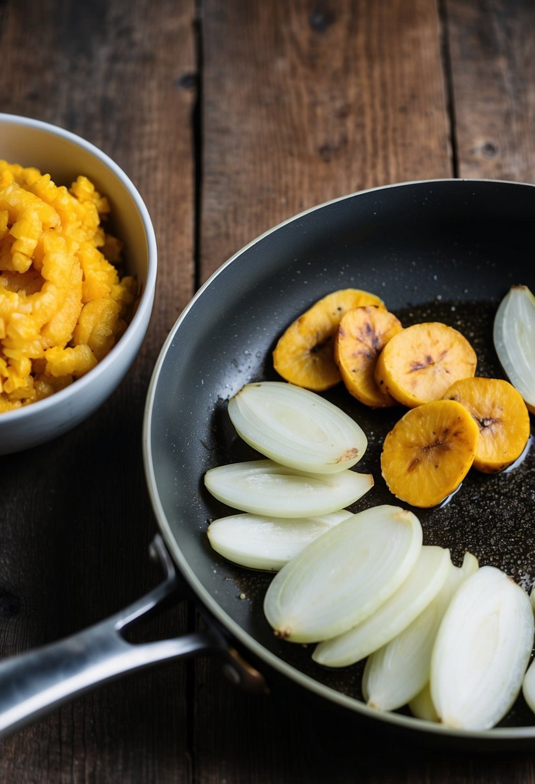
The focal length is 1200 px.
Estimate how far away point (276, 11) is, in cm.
65.7
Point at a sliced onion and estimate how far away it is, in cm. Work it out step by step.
Pixel: (284, 489)
Endpoints: (204, 483), (366, 492)
Span in the image = sqrt((366 - 204)**2 + (492 - 483)**2) = 162 px
Real span ~ 6.8 cm
Depth = focal length * real span / span in the image = 1200 * 6.8 / 162 = 50.4 cm
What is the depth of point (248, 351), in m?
0.55
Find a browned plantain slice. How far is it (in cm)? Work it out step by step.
Pixel: (317, 340)
Endpoints: (290, 381), (352, 289)
Span in the image = sqrt((352 - 290)**2 + (381 - 289)**2) = 111 px
Real span ~ 5.0 cm
Depth = focal length * real span / span in the image = 1200 * 5.0 / 111 = 54.1 cm
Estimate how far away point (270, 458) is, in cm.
52.2
